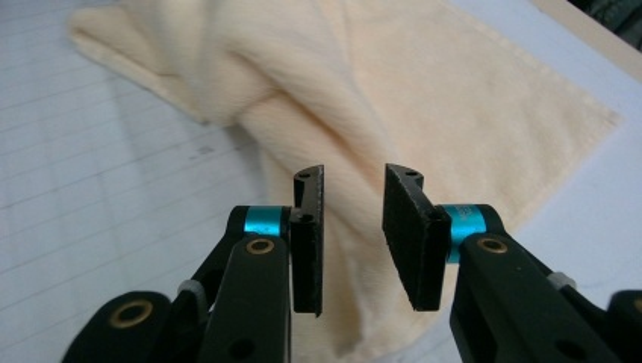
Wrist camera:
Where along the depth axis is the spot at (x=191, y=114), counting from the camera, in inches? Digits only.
8.9
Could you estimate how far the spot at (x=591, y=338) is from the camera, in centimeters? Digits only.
4.6
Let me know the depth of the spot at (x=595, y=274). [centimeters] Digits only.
19.0
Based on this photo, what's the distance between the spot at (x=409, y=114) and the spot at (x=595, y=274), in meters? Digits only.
0.149
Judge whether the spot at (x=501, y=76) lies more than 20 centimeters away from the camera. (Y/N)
Y.
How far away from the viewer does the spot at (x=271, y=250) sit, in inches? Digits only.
2.6
